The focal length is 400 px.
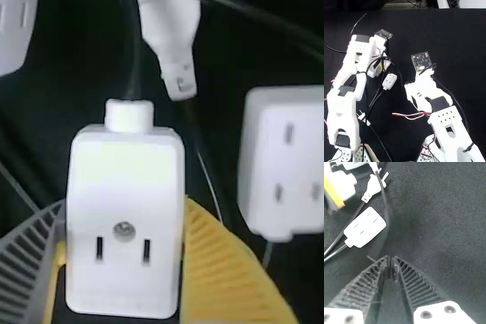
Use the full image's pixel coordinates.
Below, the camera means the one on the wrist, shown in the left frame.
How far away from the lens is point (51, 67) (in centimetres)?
12.4

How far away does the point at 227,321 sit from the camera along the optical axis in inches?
3.20

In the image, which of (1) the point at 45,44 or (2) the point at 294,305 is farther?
(2) the point at 294,305

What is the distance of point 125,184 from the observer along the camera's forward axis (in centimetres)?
11.2

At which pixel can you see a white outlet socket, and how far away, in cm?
[124, 198], 11.2 cm

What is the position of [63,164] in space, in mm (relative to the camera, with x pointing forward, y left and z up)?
(141, 35, -1)

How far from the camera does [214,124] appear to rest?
14.2cm

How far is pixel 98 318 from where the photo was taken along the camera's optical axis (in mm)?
179

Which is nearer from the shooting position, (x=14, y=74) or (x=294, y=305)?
(x=14, y=74)

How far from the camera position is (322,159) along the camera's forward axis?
5.12 inches

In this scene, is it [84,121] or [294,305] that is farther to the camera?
[294,305]

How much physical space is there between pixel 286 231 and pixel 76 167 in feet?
0.25

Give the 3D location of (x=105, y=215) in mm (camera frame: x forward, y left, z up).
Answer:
(113, 16, -15)

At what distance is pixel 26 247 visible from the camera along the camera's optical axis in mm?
99

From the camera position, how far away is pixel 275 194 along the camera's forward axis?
0.13 metres

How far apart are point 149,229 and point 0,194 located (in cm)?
6.4

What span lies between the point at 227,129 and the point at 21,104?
71 millimetres

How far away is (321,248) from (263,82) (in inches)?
2.98
